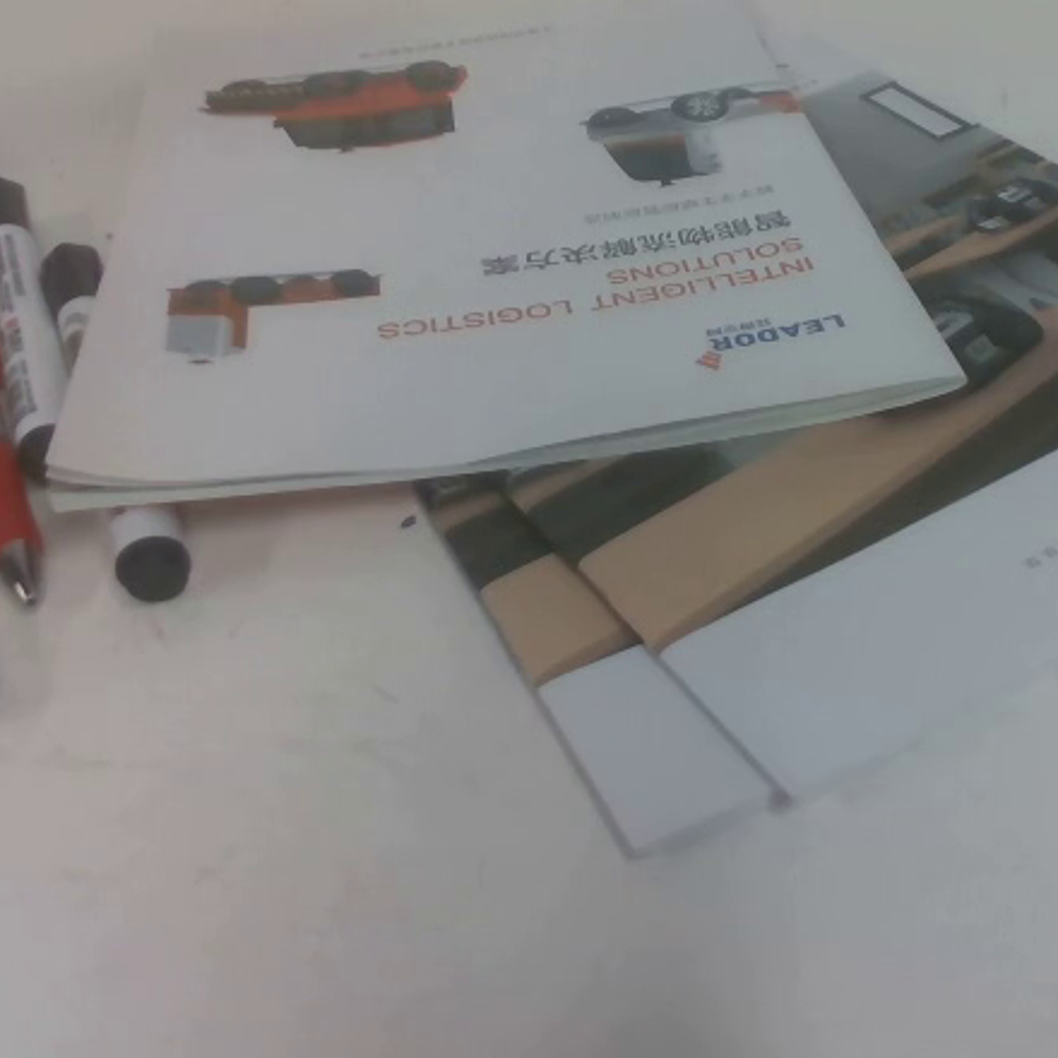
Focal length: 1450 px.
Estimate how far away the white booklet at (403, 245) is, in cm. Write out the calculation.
Real span ≈ 22.3 cm
Endpoints: (107, 276), (851, 199)
Apparent span = sqrt((851 - 107)^2 + (276 - 199)^2) = 748 px
Depth = focal length * real span / apparent span = 1450 * 22.3 / 748 = 43.2 cm
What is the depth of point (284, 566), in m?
0.338
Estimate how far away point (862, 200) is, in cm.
45.5
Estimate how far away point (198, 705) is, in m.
0.305
